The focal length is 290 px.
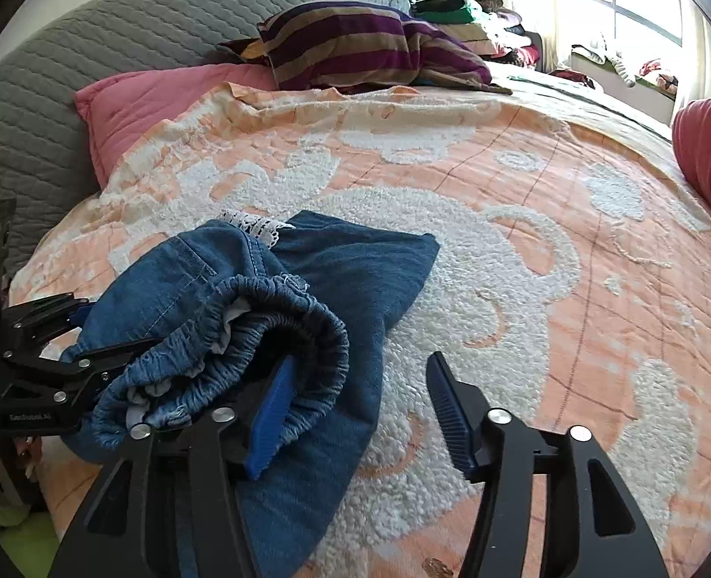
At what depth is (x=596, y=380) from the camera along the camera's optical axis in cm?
12.4

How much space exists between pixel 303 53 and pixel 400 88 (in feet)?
0.733

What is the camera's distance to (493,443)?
0.216 ft

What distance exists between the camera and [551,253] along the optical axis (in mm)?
192

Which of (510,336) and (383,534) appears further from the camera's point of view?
(510,336)

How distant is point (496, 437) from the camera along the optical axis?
0.067 metres

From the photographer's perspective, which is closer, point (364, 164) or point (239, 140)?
point (364, 164)

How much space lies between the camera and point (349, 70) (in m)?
0.489

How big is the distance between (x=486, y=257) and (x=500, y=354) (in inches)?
3.08

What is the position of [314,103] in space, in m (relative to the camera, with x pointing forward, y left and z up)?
(0.419, 0.069, 0.312)

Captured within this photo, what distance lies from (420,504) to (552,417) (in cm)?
8.2

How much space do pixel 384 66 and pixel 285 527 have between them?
0.715 m

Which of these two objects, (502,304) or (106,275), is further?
(106,275)

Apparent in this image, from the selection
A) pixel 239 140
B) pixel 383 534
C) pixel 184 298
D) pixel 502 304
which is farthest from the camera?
pixel 239 140

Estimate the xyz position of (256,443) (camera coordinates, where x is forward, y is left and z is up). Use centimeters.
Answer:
(7.0, 2.8, -4.3)

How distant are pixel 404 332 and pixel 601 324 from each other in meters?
0.142

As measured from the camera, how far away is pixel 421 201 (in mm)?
247

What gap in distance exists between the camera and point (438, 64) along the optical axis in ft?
1.714

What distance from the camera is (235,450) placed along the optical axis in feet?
0.216

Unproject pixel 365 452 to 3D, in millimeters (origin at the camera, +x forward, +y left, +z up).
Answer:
(119, -5, -75)

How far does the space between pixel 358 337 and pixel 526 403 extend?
0.315 feet

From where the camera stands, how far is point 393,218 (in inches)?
9.22

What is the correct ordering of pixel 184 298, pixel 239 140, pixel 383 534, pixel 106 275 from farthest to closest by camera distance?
pixel 239 140 → pixel 106 275 → pixel 184 298 → pixel 383 534
